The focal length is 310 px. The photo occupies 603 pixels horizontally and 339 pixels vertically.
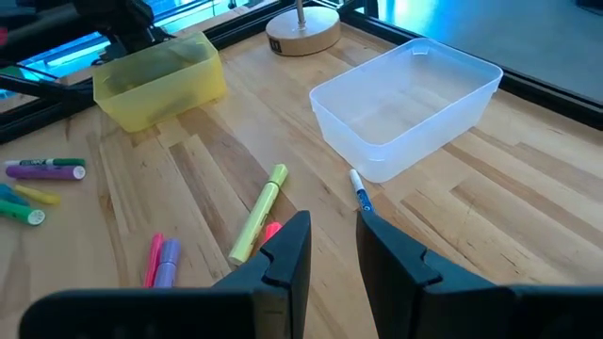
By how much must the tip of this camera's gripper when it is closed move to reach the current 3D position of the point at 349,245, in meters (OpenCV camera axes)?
(0.029, 0.055, 0.181)

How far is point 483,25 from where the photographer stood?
2311 millimetres

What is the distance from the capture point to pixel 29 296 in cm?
30.5

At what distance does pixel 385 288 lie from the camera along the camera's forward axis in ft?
0.246

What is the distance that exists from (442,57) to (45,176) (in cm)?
55.8

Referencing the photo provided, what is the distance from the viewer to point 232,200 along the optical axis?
0.350 metres

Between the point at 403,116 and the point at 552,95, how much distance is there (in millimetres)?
172

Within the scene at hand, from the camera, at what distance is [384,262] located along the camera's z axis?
0.075 m

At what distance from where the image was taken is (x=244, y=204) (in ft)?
1.125

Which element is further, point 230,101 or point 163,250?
point 230,101

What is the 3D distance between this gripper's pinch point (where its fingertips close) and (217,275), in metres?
0.222

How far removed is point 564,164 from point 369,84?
0.752 feet

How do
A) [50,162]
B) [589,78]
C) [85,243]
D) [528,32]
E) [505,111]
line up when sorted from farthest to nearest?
1. [528,32]
2. [589,78]
3. [50,162]
4. [505,111]
5. [85,243]

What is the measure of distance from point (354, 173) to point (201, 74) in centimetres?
28.9

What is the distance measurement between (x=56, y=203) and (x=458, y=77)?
53.4 cm

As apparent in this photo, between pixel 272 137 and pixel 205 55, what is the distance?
0.747ft

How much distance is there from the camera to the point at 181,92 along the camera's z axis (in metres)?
0.463

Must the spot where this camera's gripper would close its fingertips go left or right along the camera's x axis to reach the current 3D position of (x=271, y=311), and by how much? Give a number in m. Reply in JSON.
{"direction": "left", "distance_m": 0.016}

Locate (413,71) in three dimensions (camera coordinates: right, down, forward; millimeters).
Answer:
(144, -134, 414)

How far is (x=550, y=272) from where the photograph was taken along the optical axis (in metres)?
0.246

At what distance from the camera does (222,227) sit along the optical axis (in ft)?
1.068

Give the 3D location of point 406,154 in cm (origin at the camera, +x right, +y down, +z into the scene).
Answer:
(10.2, -1.4, 31.6)

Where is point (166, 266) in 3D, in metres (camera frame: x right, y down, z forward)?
(-0.135, 0.093, 0.287)

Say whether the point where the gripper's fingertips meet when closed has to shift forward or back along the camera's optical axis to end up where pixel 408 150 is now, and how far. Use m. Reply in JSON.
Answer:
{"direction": "forward", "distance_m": 0.199}

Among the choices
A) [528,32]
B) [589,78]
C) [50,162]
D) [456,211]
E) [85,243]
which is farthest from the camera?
[528,32]

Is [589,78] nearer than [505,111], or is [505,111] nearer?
[505,111]

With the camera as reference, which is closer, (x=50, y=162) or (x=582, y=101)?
(x=582, y=101)
